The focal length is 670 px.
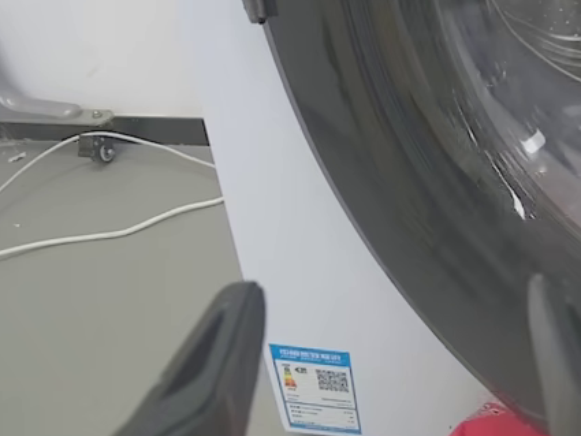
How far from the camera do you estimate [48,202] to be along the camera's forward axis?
113.1 centimetres

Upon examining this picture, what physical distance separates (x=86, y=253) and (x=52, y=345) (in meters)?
0.179

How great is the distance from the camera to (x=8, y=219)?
3.631 ft

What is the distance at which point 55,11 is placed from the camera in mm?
1151

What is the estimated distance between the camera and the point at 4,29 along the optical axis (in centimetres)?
119.9

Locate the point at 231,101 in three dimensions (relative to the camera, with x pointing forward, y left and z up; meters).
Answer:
(0.432, 0.035, 0.071)

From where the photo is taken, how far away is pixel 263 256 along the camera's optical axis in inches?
19.69

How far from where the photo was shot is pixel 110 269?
3.125 ft

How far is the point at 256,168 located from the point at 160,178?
708 millimetres

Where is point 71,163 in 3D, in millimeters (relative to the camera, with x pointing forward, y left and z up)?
(1230, 361, 90)

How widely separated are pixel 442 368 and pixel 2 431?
48.4 cm

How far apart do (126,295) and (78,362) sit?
116mm

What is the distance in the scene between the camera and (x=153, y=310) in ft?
2.840

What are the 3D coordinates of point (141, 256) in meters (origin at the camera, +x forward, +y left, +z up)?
(0.968, 0.198, -0.054)

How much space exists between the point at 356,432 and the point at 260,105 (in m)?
0.319

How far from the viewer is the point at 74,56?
1190 mm

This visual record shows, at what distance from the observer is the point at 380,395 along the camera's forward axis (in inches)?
21.79
